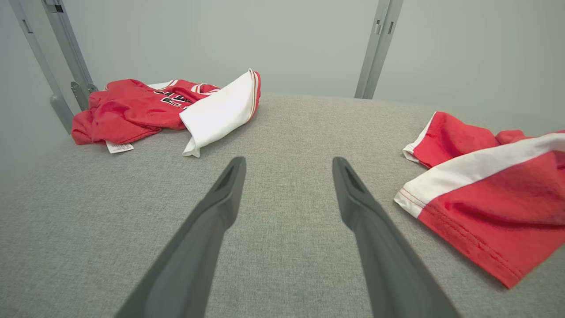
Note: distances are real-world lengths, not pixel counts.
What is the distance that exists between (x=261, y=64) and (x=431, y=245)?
610 millimetres

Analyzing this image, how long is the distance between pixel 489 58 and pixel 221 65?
845 mm

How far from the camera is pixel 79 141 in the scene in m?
0.26

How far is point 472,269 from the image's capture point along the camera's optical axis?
0.18 m

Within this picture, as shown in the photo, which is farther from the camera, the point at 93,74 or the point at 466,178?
the point at 93,74

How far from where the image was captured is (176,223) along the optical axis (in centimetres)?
18.7

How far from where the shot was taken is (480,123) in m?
0.38

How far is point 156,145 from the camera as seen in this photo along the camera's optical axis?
265 millimetres

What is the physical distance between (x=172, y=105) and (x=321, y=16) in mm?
487

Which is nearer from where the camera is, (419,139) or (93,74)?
(419,139)

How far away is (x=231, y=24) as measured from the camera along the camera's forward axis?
58.6 centimetres

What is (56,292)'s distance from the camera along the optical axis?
0.457 feet

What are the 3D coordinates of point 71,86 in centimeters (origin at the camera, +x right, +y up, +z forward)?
(-64.6, 19.8, 62.7)

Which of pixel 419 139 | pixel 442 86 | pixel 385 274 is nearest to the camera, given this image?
pixel 385 274

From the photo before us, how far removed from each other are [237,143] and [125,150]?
0.13m

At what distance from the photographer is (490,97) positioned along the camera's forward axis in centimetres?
72.6

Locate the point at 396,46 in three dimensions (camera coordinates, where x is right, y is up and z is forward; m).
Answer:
(0.341, 0.314, 0.634)

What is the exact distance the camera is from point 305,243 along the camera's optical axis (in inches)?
7.11

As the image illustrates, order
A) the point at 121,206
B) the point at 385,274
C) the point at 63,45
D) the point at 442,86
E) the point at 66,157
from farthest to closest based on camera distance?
1. the point at 442,86
2. the point at 63,45
3. the point at 66,157
4. the point at 121,206
5. the point at 385,274

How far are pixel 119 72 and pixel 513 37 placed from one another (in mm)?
1225

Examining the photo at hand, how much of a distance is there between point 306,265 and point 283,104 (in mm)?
272

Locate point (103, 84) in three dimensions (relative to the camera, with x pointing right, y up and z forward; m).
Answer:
(-0.578, 0.217, 0.672)

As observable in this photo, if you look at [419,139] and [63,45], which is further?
[63,45]
